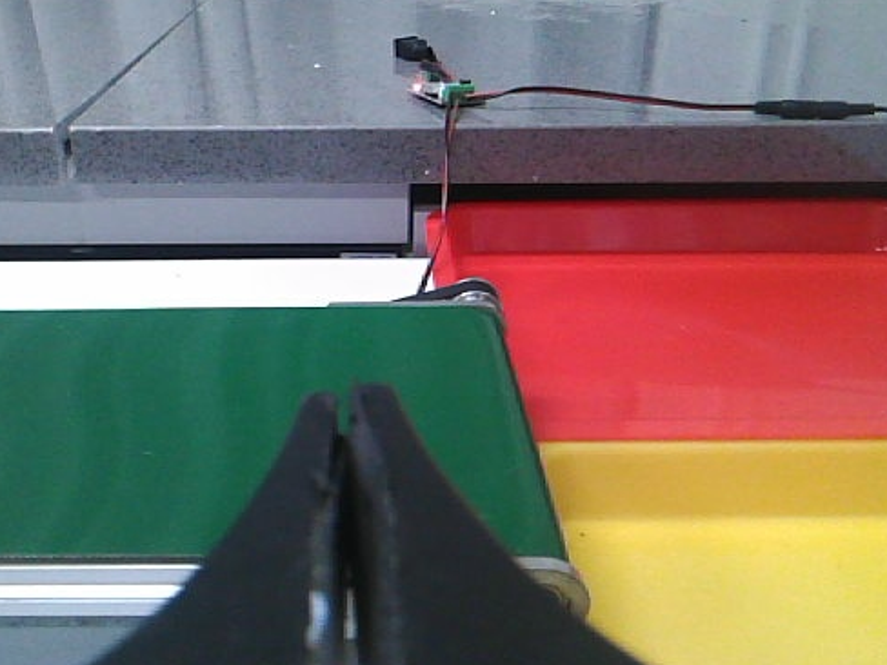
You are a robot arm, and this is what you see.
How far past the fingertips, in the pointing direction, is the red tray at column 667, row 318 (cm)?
Around 37.0 centimeters

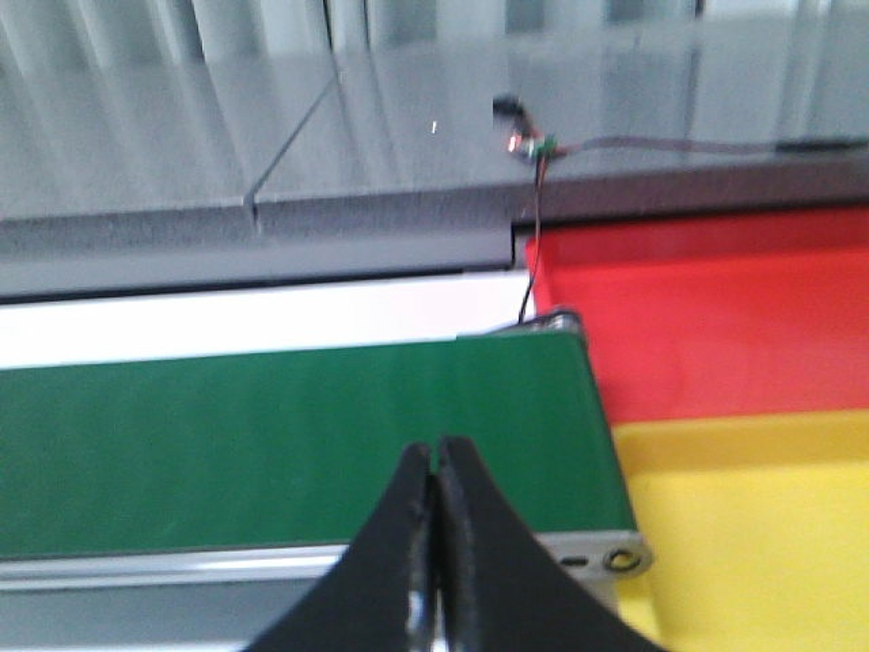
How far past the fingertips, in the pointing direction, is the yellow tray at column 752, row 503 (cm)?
Around 21.2 centimeters

